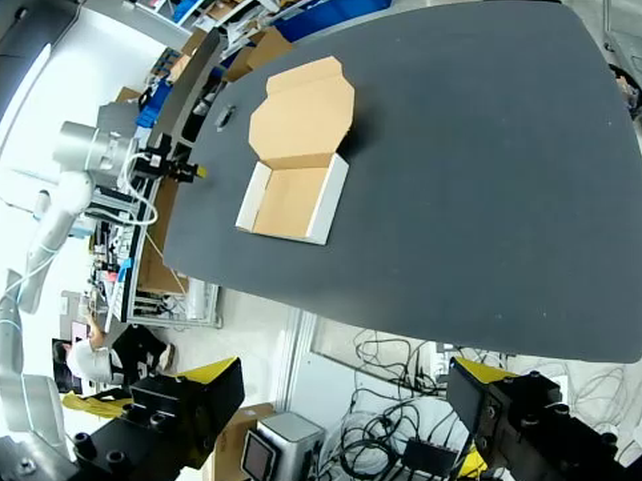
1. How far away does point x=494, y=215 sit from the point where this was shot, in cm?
Close to 29.5 cm.
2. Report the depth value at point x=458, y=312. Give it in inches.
11.6 in from the camera.
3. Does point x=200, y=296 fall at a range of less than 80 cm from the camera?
no
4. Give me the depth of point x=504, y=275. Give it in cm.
27.2 cm from the camera.
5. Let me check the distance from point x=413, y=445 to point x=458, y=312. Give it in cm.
My estimate is 84.6 cm.
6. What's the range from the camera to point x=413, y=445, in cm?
Looks like 78.6 cm.
